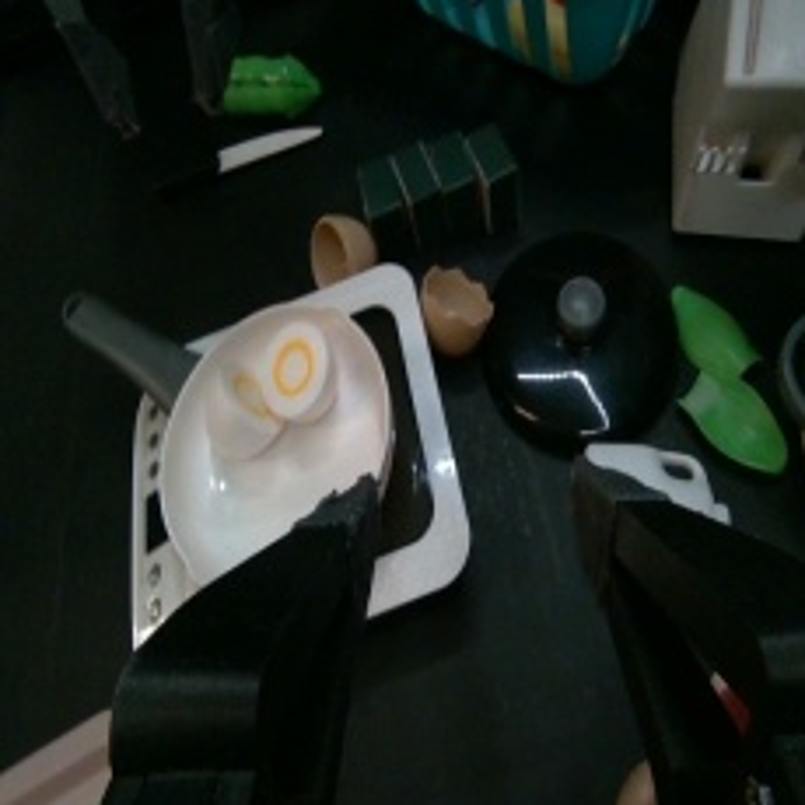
width of the black lid near <572, 351> (cm): 11
the black lid near <572, 351> observed depth (cm): 30
